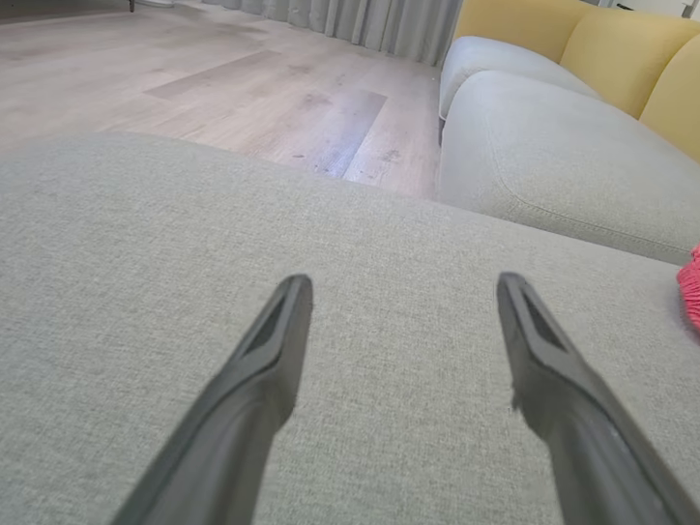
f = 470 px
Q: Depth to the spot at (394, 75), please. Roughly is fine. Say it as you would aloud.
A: two hundred seventy-seven centimetres
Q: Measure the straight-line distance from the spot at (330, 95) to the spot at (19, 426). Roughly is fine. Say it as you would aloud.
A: two hundred eight centimetres
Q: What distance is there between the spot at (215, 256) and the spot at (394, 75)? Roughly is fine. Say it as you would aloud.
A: two hundred seventy-four centimetres
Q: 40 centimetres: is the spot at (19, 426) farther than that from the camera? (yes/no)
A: no
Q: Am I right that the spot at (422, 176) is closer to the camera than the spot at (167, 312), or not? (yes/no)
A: no
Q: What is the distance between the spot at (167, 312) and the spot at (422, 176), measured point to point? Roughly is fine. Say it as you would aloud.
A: one hundred thirty-five centimetres
